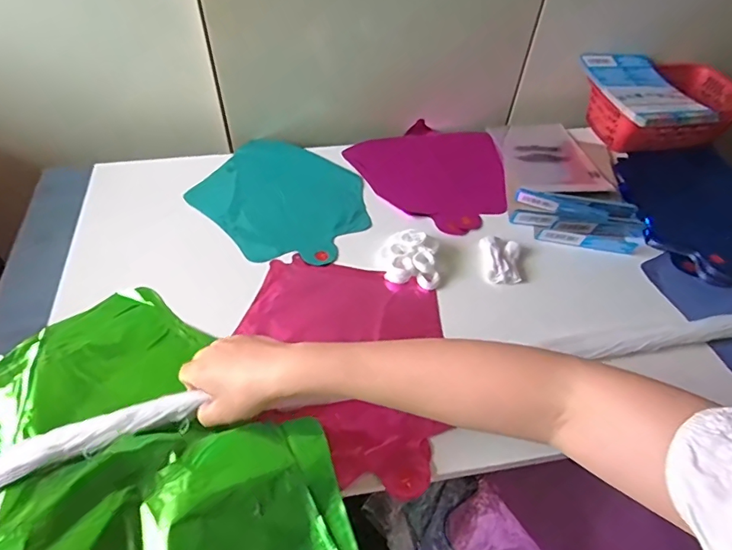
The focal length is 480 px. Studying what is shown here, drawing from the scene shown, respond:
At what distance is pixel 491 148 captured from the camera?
29.19 inches

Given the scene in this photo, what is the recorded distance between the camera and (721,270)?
597 mm

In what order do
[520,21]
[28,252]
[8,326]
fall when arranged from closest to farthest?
[8,326] < [28,252] < [520,21]

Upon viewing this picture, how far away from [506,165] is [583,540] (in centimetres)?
52.1

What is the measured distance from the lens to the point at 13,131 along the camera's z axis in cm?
74.3

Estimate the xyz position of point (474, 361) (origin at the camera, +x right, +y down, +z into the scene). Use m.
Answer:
(0.076, 0.061, 0.338)

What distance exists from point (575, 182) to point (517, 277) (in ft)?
0.772

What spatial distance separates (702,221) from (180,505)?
0.976m

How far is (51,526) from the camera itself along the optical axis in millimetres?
321

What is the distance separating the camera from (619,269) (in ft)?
1.954

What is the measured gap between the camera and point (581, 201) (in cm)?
62.4

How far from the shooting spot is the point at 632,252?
606 millimetres

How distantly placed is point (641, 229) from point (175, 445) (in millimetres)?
603

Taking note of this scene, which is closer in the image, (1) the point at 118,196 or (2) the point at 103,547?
(2) the point at 103,547

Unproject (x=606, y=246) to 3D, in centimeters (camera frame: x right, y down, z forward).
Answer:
(30.5, -3.7, 60.8)

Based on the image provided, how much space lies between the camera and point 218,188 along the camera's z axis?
64.3 cm

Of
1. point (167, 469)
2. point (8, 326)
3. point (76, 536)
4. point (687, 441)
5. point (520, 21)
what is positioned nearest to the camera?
point (687, 441)

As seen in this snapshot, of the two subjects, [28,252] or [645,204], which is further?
[645,204]

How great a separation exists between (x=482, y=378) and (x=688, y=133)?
2.245ft

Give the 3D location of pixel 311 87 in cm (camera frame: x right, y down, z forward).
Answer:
(-9.5, -32.8, 82.9)

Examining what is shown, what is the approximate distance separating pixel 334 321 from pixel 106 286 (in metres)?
0.262

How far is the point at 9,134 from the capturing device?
74.4 cm
